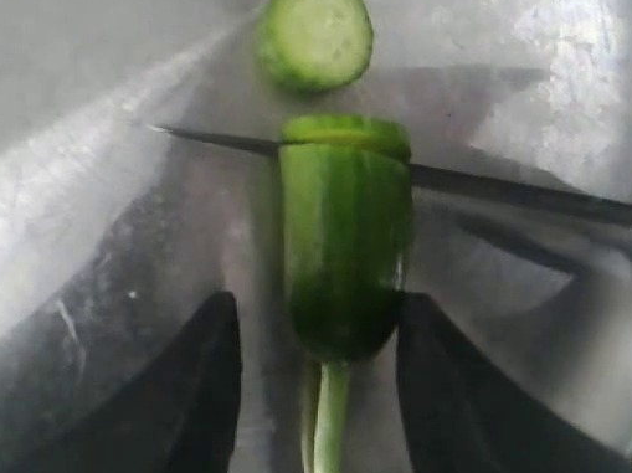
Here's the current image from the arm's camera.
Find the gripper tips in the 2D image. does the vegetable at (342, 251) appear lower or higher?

In the 2D image, the vegetable at (342, 251) appears higher than the gripper tips.

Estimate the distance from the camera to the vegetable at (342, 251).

Looks like 4 inches.

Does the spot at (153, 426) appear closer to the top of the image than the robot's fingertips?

No.

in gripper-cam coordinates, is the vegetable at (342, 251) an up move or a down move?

In the picture, up.

